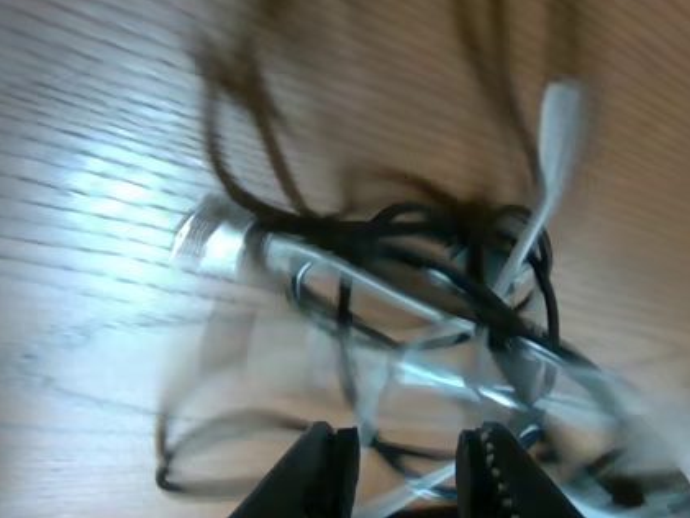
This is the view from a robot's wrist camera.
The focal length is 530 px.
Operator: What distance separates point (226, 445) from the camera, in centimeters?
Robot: The depth is 27.3 cm.
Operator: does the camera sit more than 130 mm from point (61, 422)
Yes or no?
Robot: yes
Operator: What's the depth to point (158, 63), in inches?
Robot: The camera is 5.7 in from point (158, 63).
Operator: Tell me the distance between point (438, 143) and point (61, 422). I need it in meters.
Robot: 0.187 m or so.
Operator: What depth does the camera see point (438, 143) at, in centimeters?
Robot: The camera is 18.2 cm from point (438, 143).
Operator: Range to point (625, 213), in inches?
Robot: 9.2 in or so.
